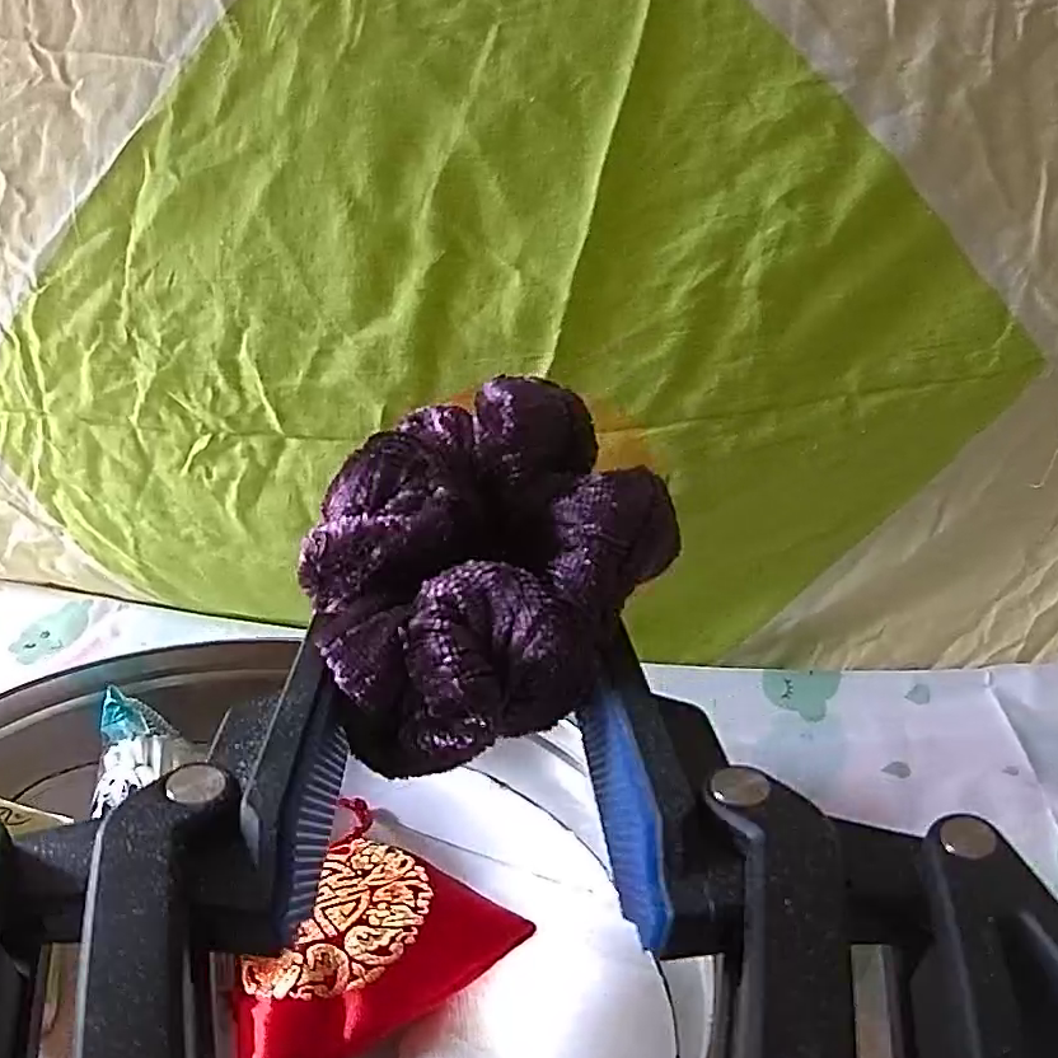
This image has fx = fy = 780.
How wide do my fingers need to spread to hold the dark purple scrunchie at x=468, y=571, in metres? 0.056
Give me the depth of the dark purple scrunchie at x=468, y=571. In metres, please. 0.104
